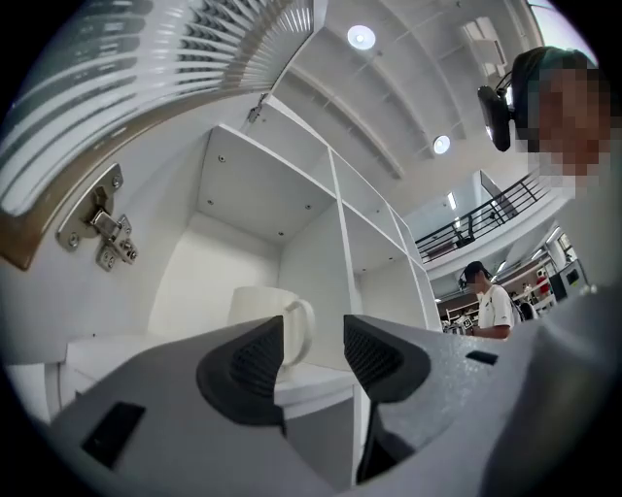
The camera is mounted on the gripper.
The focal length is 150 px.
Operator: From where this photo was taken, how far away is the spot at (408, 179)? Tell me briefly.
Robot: Depth: 358.6 cm.
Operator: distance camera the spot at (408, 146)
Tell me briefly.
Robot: Maybe 307.8 cm.
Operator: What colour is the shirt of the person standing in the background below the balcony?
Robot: White
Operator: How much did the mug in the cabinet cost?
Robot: The photo can't show what the mug cost.
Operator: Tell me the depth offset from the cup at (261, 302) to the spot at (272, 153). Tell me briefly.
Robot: 8.6 cm more distance.
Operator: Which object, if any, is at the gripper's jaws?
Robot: A mug, by its handle
